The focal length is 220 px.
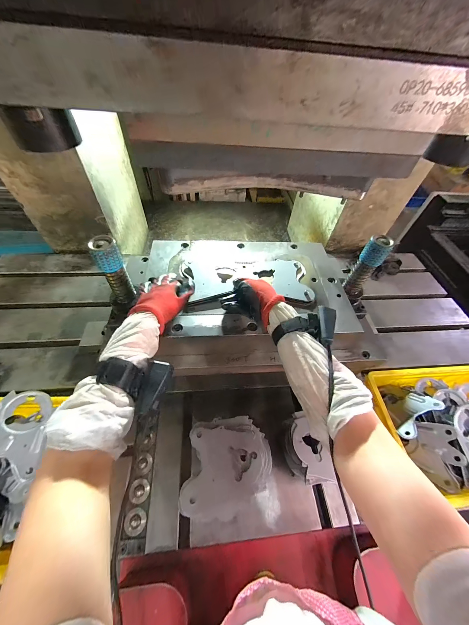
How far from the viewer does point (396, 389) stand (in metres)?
0.587

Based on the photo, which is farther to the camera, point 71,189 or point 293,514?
point 71,189

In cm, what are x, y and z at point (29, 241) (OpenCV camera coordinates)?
(-122.6, -42.5, 134.3)

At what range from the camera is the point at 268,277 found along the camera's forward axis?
54.2cm

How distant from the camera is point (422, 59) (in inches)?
7.39

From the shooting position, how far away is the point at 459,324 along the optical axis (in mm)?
875

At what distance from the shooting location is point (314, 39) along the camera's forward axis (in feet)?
0.574

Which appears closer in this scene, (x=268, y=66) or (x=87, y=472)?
(x=268, y=66)

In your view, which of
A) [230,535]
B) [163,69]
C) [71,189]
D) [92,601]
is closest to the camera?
[163,69]

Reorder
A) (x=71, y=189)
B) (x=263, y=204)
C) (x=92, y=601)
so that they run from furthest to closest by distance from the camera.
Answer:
(x=263, y=204) > (x=71, y=189) > (x=92, y=601)

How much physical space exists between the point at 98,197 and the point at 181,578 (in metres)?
1.055

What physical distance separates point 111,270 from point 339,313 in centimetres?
48.5

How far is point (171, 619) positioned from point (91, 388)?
415 mm

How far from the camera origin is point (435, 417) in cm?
52.4

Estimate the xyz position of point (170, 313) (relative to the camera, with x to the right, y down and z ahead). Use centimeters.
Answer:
(-11.0, 0.2, 38.5)

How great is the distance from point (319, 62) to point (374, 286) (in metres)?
1.028

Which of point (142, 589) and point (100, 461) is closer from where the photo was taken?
point (100, 461)

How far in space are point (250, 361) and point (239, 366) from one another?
1.09 inches

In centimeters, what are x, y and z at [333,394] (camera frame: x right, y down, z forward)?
(13.0, 10.9, 29.6)

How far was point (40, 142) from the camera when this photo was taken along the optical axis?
0.260 meters

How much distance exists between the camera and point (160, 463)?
0.530 metres

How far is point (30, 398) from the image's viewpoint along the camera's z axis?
17.94 inches

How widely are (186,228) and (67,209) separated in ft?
2.747
